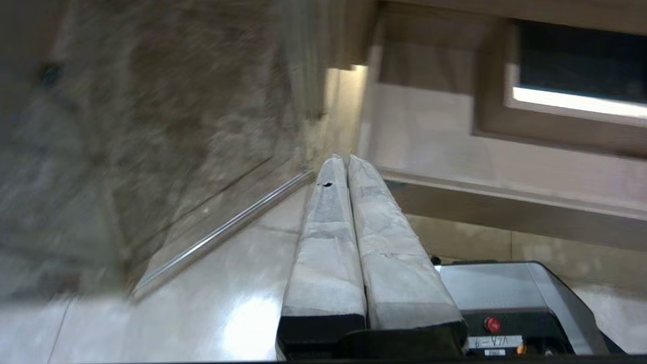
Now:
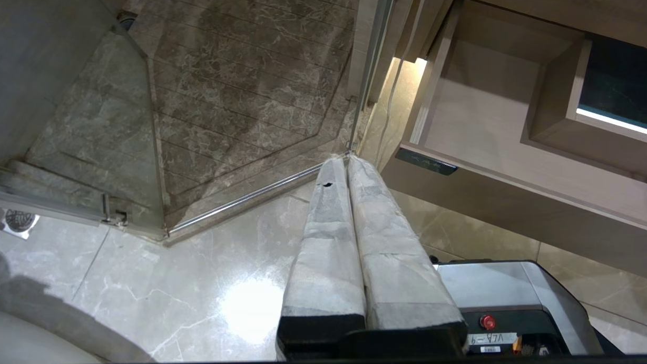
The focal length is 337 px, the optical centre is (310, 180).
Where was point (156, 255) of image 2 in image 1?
[126, 315]
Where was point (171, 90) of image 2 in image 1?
[112, 138]
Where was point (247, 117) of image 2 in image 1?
[197, 152]
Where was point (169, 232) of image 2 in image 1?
[135, 288]
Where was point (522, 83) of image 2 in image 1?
[463, 74]
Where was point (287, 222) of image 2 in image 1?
[257, 254]
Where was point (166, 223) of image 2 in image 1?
[129, 279]
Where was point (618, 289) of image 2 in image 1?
[593, 254]
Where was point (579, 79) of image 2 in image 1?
[511, 65]
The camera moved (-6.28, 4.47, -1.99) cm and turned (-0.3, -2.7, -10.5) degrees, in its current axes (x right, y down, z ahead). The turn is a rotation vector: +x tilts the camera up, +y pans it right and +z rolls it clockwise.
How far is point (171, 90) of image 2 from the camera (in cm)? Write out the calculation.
In image 1: (112, 138)
Lens distortion: small
Corrected for the turn = (112, 138) rotated by (0.3, 2.7, 10.5) degrees = (143, 104)
Parallax in x = 143 - 171 = -28 px
Pixels from centre = 143 - 310 = -167 px
Depth = (focal length * move right - pixels from centre * move ahead) / parallax = (337 * (-6.28) - (-167) * (-1.99)) / (-28) = (-2116.36 - 332.33) / (-28) = -2448.69 / (-28) = 87.5 cm
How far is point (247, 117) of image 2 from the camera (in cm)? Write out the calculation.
In image 1: (197, 152)
Lens distortion: small
Corrected for the turn = (197, 152) rotated by (0.3, 2.7, 10.5) degrees = (221, 132)
Parallax in x = 221 - 247 = -26 px
Pixels from centre = 221 - 310 = -89 px
Depth = (focal length * move right - pixels from centre * move ahead) / parallax = (337 * (-6.28) - (-89) * (-1.99)) / (-26) = (-2116.36 - 177.11) / (-26) = -2293.47 / (-26) = 88.2 cm
